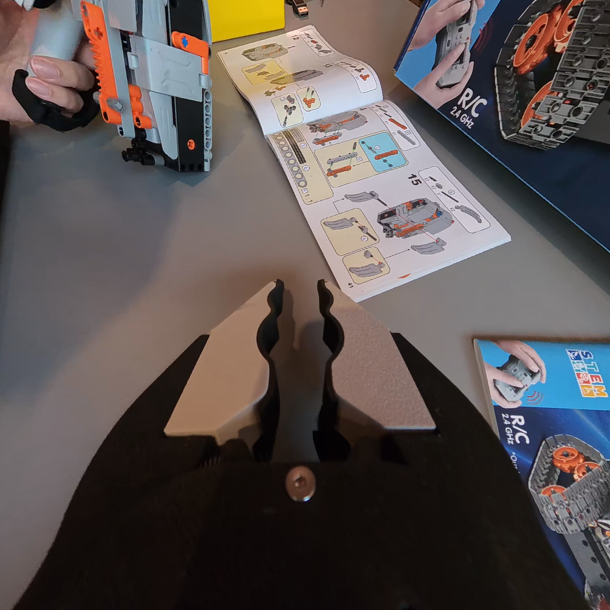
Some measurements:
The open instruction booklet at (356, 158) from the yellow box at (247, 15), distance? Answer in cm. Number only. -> 26.9
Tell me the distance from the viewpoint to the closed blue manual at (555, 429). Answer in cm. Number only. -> 12.9
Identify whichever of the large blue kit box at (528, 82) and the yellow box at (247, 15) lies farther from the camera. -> yellow box
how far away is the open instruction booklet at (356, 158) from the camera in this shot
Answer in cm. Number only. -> 21.7
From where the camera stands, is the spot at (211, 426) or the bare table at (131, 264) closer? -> spot at (211, 426)
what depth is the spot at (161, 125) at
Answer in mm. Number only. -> 179
